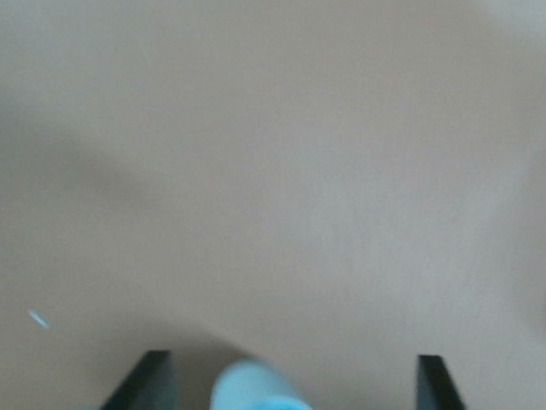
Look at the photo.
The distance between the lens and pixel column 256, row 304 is 15.8 inches.
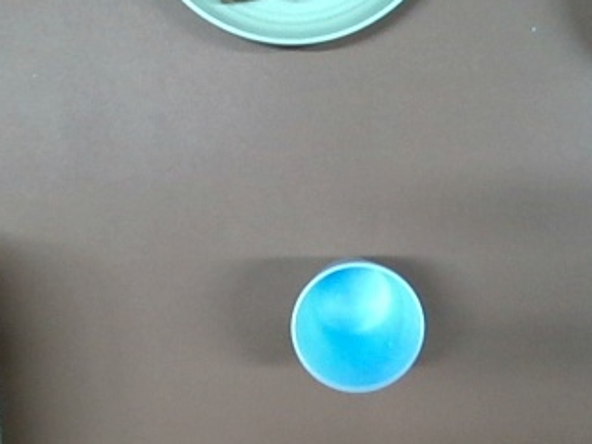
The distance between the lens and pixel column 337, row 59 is 18.5 inches.
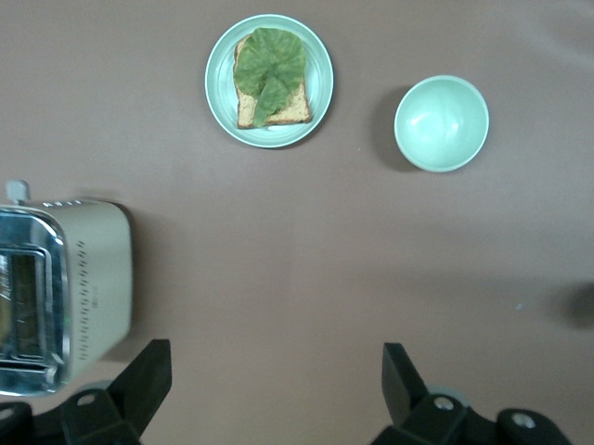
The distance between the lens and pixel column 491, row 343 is 24.1 inches.
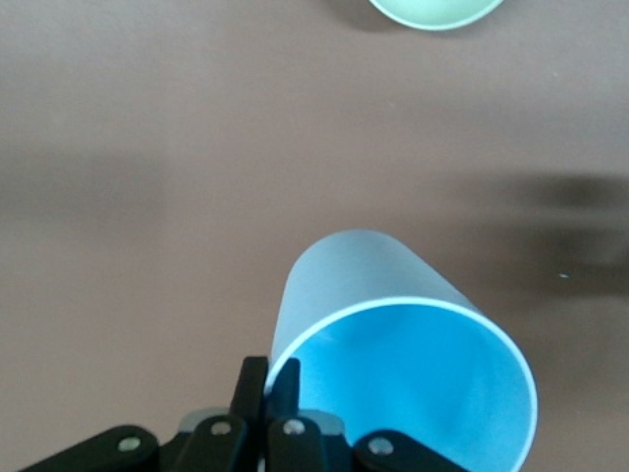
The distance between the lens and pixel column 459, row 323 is 7.3 inches.
